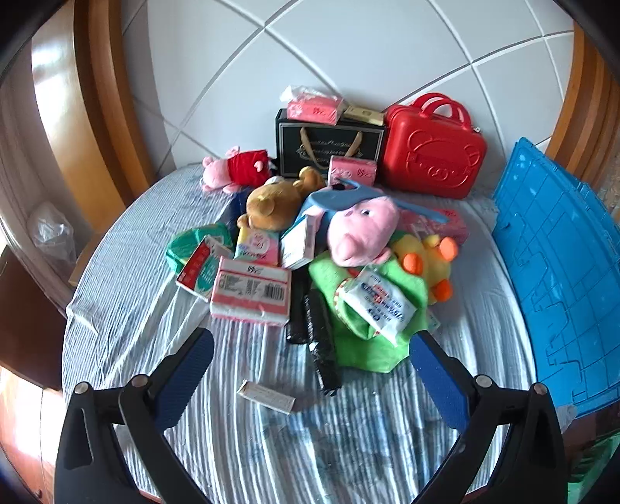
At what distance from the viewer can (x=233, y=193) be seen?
0.573 m

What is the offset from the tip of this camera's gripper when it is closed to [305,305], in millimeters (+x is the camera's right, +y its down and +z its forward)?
(-6, 33, 234)

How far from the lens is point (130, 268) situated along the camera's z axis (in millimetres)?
436

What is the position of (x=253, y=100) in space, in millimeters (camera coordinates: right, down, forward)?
(-162, -471, 567)

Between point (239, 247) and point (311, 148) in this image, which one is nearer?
point (239, 247)

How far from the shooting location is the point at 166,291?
40.4cm

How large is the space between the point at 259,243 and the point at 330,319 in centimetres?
17.7

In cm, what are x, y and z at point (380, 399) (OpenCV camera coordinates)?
(10.9, 21.0, 30.8)

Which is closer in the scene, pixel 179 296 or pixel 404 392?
pixel 404 392

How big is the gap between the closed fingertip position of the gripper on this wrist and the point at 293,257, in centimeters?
23.5

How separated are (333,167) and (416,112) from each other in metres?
0.268

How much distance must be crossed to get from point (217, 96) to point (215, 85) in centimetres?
3.8

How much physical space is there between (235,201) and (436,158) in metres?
0.533

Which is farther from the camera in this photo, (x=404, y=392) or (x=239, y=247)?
(x=239, y=247)

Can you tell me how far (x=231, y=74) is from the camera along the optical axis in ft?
1.613

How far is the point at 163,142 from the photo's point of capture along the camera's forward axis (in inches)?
25.37

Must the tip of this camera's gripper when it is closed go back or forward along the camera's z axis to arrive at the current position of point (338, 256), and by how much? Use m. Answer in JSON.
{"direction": "forward", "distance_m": 0.188}

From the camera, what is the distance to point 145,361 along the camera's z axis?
12.54 inches

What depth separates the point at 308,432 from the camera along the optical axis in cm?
27.5

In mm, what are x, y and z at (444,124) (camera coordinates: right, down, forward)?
(341, -347, 454)

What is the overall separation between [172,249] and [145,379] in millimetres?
421

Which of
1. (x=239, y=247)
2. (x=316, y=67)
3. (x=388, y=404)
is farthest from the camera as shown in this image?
(x=316, y=67)

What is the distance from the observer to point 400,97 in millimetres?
536

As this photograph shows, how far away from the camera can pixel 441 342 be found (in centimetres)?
36.3

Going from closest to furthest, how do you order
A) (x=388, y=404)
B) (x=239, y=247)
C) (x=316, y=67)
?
(x=388, y=404) → (x=239, y=247) → (x=316, y=67)

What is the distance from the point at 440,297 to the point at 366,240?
0.644ft

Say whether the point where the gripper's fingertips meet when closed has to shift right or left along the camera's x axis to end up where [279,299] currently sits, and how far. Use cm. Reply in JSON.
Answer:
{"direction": "left", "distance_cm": 4.4}
